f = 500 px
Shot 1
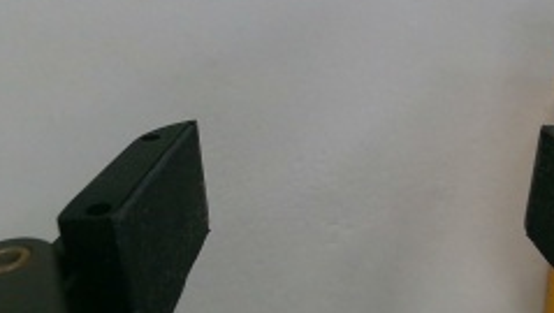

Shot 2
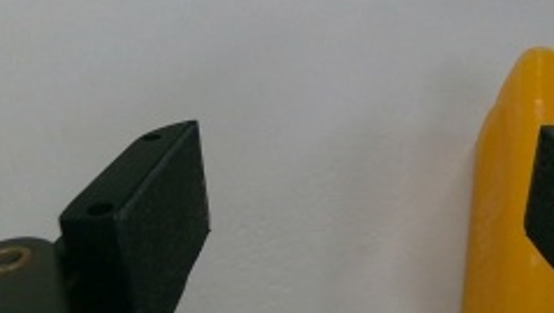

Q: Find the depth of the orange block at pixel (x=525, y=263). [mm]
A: approximately 136 millimetres
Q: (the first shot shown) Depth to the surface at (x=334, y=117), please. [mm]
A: approximately 190 millimetres
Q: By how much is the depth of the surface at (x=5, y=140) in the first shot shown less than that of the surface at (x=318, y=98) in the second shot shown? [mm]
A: 44 millimetres
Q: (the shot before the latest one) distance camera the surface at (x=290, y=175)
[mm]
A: approximately 181 millimetres
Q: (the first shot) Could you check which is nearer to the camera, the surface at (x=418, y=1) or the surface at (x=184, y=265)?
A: the surface at (x=184, y=265)
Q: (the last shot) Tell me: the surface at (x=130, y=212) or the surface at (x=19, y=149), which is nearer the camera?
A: the surface at (x=130, y=212)
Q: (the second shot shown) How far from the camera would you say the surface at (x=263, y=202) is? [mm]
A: approximately 215 millimetres
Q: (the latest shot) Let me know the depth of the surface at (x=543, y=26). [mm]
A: approximately 245 millimetres
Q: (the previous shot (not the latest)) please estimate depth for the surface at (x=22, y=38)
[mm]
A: approximately 214 millimetres
